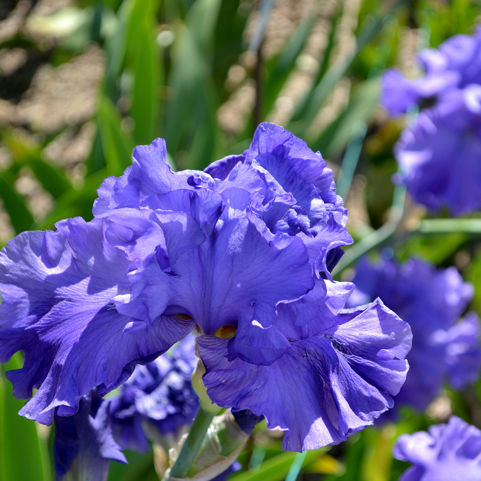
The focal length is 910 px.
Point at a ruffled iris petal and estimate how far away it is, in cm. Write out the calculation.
Location: (318, 378)
Endpoints: (211, 398), (404, 361)
Size in pixels = √((404 − 211)² + (398 − 361)²) = 197 px
Real size ≈ 6.7 cm
Depth = focal length × real size ÷ size in pixels = 910 × 6.7 ÷ 197 = 30.9 cm
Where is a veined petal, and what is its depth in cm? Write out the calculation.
Location: (69, 317)
Endpoints: (59, 223), (76, 409)
Size in pixels = √((76 − 59)² + (409 − 223)²) = 187 px
Real size ≈ 6.3 cm
Depth = focal length × real size ÷ size in pixels = 910 × 6.3 ÷ 187 = 30.7 cm
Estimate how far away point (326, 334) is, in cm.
31.3
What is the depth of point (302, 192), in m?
0.314
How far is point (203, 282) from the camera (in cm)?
30.4
